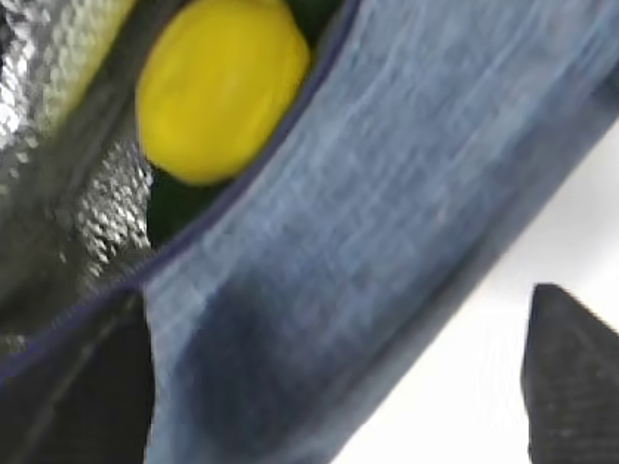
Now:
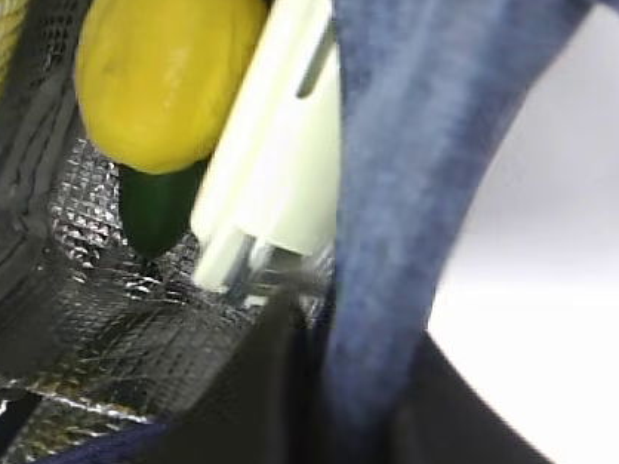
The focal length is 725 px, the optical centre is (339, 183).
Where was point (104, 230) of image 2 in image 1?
[123, 229]
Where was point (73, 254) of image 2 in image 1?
[93, 247]
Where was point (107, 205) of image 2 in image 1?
[129, 206]
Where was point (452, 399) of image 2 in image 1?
on the gripper
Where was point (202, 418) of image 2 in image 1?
on the gripper
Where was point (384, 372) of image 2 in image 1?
on the gripper
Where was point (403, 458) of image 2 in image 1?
on the gripper
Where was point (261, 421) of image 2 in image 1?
on the gripper
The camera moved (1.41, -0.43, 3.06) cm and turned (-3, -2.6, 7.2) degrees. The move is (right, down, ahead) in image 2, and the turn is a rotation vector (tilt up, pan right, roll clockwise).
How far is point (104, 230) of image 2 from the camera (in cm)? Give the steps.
Match in image 1: (123, 229)
Lens distortion: small
Corrected for the turn = (123, 229) rotated by (3, 2.6, -7.2) degrees = (164, 215)
Disparity in x = 164 − 104 = 60 px
Pixels from centre = 164 − 339 = -175 px
Depth = (focal length × move right − pixels from centre × move ahead) ÷ disparity = (725 × 1.41 − (-175) × 3.06) ÷ 60 = (1022.25 − (-535.5)) ÷ 60 = 1557.75 ÷ 60 = 26.0 cm
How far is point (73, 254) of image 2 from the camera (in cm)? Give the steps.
Match in image 1: (93, 247)
Lens distortion: small
Corrected for the turn = (93, 247) rotated by (3, 2.6, -7.2) degrees = (137, 236)
Disparity in x = 137 − 73 = 64 px
Pixels from centre = 137 − 339 = -202 px
Depth = (focal length × move right − pixels from centre × move ahead) ÷ disparity = (725 × 1.41 − (-202) × 3.06) ÷ 64 = (1022.25 − (-618.12)) ÷ 64 = 1640.37 ÷ 64 = 25.6 cm
